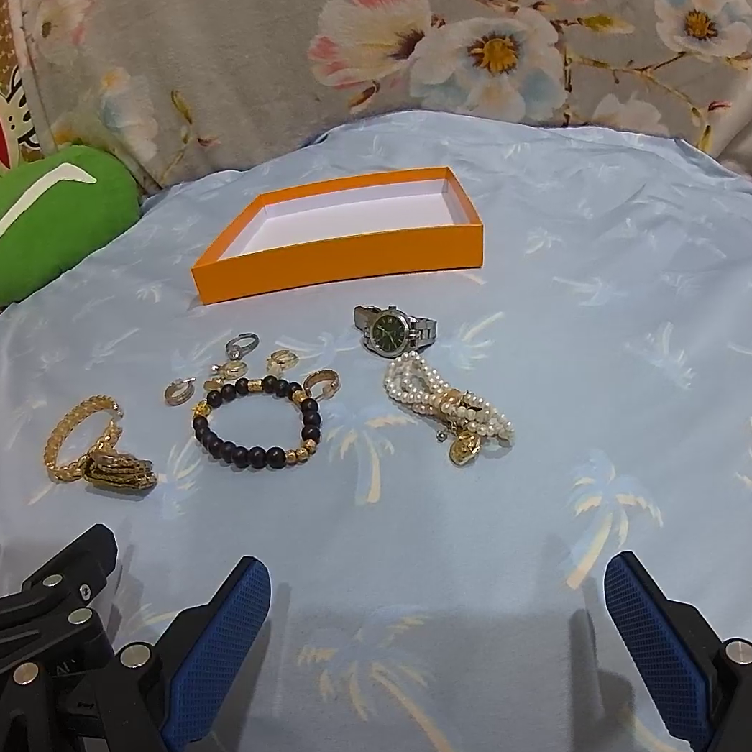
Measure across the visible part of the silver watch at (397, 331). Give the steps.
Physical span ≈ 3.8 cm
Opposite edges: (361, 331), (436, 331)
Span in pixels = 436 − 361 = 75 px
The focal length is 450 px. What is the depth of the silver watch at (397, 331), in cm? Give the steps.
Distance = focal length × physical span / span in pixels = 450 × 3.8 / 75 = 22.8 cm
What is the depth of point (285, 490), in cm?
16.4
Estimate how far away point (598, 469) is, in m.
0.162
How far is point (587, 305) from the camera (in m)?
0.247
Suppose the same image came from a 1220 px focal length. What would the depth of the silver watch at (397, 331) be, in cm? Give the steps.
Distance = focal length × physical span / span in pixels = 1220 × 3.8 / 75 = 61.8 cm
